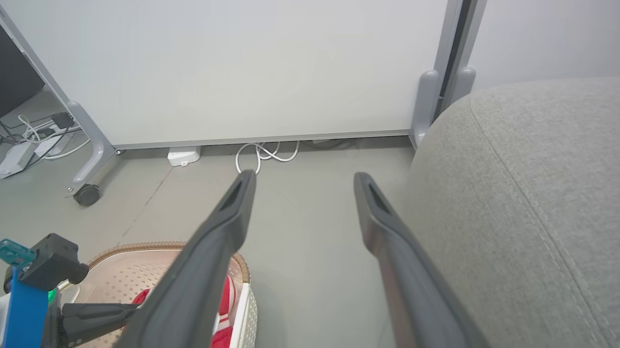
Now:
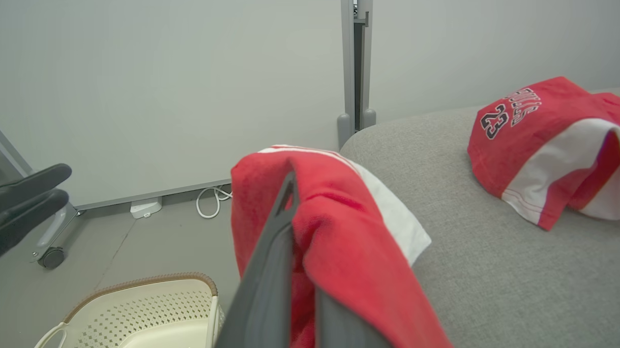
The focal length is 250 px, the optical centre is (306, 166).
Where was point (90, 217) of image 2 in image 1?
[129, 158]
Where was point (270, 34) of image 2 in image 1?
out of view
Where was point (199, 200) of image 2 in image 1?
[239, 155]
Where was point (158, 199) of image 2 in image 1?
[197, 148]
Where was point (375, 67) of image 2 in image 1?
[490, 8]
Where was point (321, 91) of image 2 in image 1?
[407, 36]
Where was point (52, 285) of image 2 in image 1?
[85, 223]
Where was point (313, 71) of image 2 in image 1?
[403, 5]
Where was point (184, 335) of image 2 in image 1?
hidden
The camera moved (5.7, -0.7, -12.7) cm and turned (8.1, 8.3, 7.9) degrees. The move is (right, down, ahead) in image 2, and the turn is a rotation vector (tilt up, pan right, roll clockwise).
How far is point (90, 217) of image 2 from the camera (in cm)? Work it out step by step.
Match in image 1: (129, 158)
Lens distortion: too large to triangulate
Depth ~ 87.7 cm
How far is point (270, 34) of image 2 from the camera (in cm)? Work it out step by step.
Match in image 1: out of view, so can't triangulate
Depth ~ 59.7 cm
